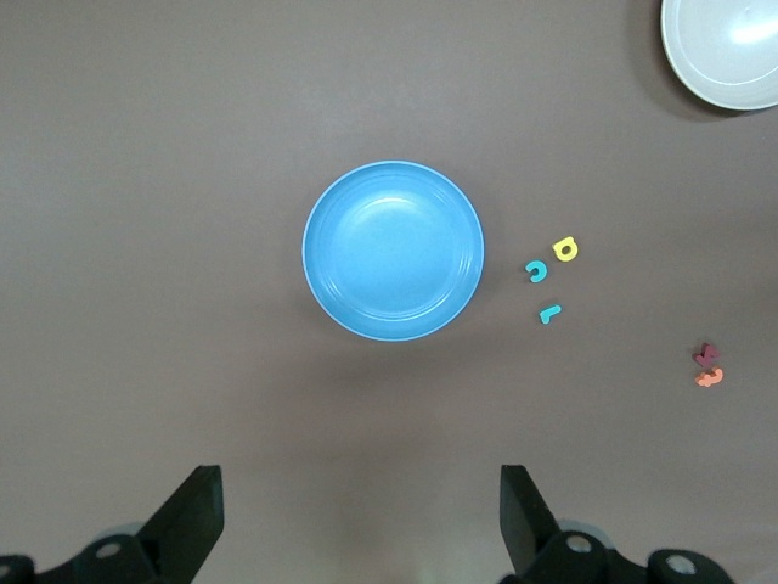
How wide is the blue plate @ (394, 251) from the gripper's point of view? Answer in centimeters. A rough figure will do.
Something like 20 cm.
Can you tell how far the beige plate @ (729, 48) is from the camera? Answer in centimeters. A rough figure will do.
I'd estimate 49 cm.
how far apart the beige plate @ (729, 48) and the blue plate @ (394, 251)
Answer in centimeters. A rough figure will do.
About 41 cm apart.
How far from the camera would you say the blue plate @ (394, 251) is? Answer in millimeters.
Around 533 mm.
